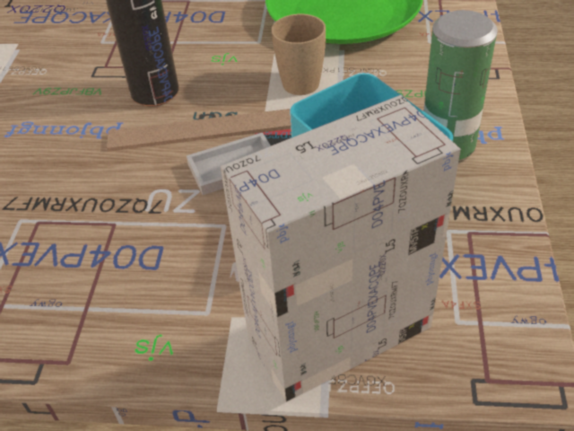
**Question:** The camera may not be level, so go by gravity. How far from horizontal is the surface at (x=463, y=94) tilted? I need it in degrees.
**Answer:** 90

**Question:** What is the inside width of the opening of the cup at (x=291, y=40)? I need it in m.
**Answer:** 0.05

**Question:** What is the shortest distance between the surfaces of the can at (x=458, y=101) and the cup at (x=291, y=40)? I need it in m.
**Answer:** 0.12

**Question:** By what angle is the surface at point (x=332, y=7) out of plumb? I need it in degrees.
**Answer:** 90

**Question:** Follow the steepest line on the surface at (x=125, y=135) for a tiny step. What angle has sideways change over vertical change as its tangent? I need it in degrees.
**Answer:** 90

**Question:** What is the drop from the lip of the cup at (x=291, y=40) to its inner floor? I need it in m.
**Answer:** 0.07

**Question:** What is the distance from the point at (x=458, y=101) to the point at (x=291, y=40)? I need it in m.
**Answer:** 0.22

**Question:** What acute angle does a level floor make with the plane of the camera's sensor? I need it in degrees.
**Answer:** 44

